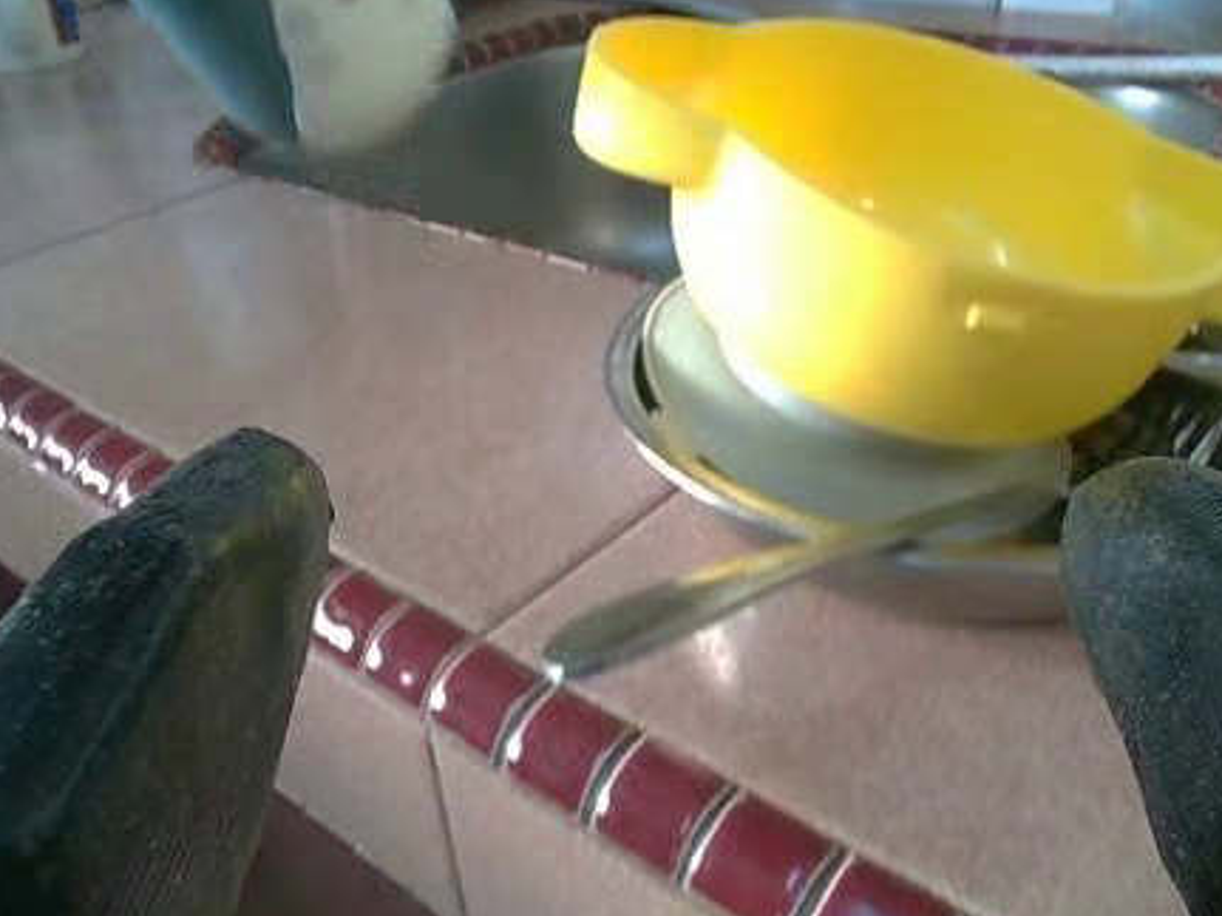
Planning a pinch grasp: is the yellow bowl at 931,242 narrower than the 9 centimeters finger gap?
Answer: no
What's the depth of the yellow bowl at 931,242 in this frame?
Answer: Roughly 18.0 centimeters from the viewpoint.
